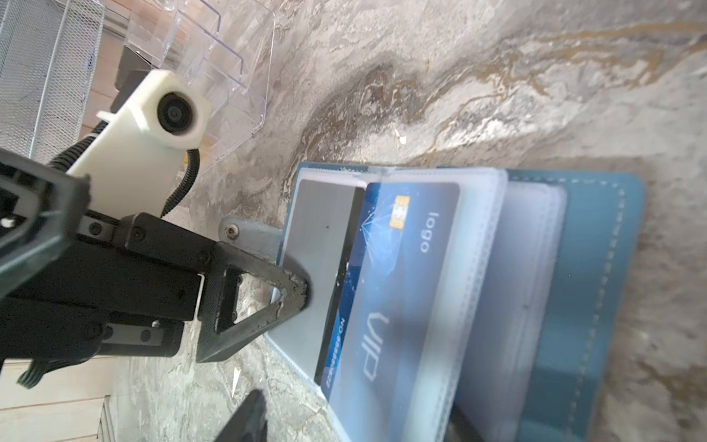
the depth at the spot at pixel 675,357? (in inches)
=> 2.8 in.
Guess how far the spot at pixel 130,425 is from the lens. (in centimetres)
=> 42.6 cm.
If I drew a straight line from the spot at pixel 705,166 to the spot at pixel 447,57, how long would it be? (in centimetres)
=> 8.8 cm.
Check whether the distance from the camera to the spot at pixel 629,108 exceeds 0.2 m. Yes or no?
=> No.
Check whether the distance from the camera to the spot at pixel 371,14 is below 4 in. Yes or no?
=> No.
